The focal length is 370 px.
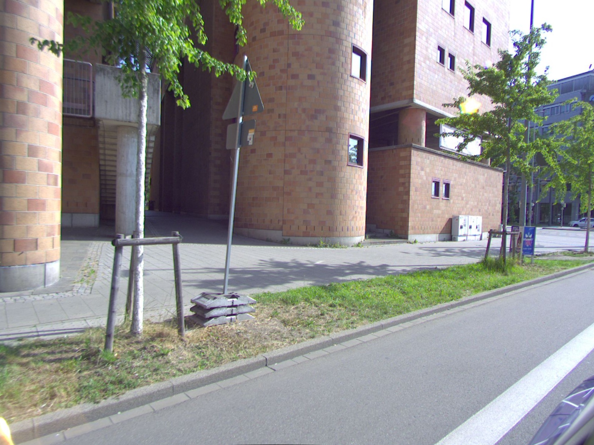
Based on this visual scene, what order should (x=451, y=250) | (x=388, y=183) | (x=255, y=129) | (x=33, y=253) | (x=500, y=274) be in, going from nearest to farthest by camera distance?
1. (x=255, y=129)
2. (x=33, y=253)
3. (x=500, y=274)
4. (x=451, y=250)
5. (x=388, y=183)

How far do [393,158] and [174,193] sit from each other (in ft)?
63.7

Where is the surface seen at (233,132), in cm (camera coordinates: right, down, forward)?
(-85, -116, 489)

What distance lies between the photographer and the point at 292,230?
1370cm

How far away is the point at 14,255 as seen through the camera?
208 inches

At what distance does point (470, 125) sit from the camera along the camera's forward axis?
11.7m

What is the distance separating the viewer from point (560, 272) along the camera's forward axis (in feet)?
34.8

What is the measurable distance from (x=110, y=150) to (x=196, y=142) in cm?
977

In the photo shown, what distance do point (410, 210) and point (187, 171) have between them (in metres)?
15.1

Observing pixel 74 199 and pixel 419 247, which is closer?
pixel 74 199

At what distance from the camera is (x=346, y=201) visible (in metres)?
14.3

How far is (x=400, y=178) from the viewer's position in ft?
58.9

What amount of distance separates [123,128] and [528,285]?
38.2ft

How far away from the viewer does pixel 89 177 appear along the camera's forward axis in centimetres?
1310

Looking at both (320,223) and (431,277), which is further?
(320,223)

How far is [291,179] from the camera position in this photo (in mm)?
13642

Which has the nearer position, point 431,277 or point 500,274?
point 431,277

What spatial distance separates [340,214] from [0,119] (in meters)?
10.9

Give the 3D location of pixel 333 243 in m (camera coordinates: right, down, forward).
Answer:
(1.38, 0.75, 14.02)

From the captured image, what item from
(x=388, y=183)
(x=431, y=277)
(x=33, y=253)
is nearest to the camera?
(x=33, y=253)

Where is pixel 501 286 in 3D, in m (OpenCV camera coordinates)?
(4.30, 1.29, 8.01)

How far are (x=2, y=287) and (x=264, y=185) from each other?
949 cm

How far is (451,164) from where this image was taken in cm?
2026
